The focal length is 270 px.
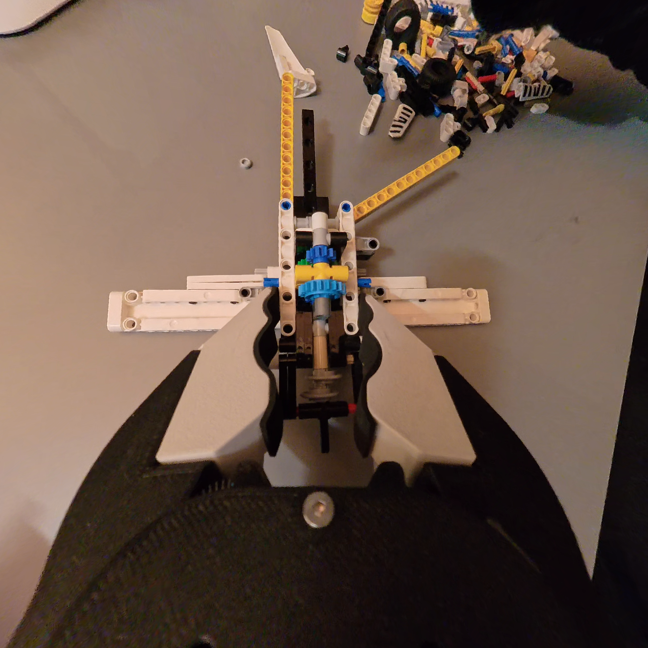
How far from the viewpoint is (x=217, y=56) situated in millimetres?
230

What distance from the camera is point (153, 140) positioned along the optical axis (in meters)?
0.200

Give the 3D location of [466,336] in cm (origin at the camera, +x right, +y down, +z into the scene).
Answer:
(9.6, 0.8, 18.4)

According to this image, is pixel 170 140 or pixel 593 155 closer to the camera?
pixel 170 140

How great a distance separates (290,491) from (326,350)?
0.266 ft

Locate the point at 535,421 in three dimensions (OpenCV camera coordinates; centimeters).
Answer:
(13.4, 6.2, 17.3)

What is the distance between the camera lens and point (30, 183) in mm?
180

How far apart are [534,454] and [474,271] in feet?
0.407

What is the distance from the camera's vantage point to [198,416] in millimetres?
72

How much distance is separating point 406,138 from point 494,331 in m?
0.173

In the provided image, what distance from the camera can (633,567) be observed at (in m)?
0.154

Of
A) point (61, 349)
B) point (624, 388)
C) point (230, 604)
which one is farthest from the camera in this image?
point (624, 388)

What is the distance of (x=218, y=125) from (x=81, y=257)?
13.8 centimetres

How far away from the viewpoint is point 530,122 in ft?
0.821

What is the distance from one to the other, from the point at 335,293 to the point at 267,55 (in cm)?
25.6

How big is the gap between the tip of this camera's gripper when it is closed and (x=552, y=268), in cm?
18.5

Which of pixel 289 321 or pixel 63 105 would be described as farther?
pixel 63 105

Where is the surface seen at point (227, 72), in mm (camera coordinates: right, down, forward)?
(-80, -210, 227)

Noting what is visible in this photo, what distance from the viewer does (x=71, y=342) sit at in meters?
0.156

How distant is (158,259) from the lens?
176 mm

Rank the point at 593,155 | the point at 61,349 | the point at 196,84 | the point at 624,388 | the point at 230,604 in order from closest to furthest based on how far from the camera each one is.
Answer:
the point at 230,604 < the point at 61,349 < the point at 624,388 < the point at 196,84 < the point at 593,155

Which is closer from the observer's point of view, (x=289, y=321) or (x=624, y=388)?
(x=289, y=321)

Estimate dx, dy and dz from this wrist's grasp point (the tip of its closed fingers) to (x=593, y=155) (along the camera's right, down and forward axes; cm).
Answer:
(24.4, -13.8, 9.4)

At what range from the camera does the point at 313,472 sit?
15.1 centimetres

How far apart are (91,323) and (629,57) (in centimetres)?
38.5

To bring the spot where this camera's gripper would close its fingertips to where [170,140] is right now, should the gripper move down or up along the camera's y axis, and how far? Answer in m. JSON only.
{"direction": "up", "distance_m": 0.122}

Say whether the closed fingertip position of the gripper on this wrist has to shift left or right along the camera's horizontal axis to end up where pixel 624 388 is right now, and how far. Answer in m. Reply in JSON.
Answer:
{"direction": "right", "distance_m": 0.206}
